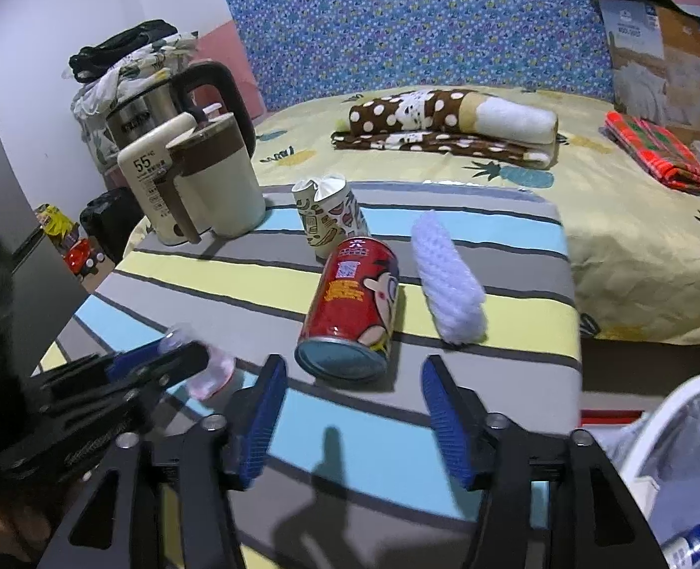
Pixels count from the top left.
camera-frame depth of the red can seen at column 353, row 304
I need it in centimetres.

Approximately 16.1 cm.

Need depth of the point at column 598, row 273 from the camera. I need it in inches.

Approximately 13.1 in.

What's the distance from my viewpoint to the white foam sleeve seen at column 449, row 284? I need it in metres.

Approximately 0.175 m.

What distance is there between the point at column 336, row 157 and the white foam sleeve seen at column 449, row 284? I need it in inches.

Approximately 21.7 in.

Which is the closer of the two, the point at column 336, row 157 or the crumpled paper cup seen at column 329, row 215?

The crumpled paper cup seen at column 329, row 215.

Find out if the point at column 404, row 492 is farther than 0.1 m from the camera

Yes.

